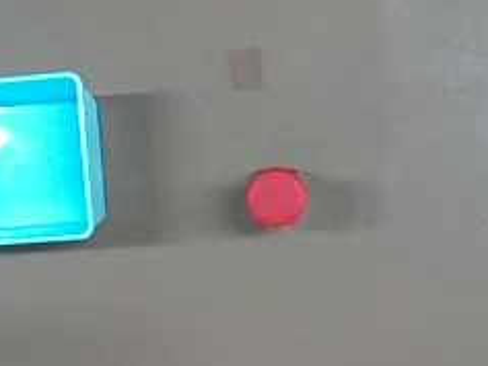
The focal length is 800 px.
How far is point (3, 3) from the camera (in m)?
0.582
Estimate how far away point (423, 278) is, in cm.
58.3
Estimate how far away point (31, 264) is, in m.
0.590
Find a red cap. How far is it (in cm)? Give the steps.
Position in the image: (274, 194)
Opposite edges: (246, 197), (307, 197)
Size in pixels = 307 - 246 = 61 px
Actual size ≈ 3.9 cm
Depth = focal length × actual size / size in pixels = 800 × 3.9 / 61 = 51.1 cm
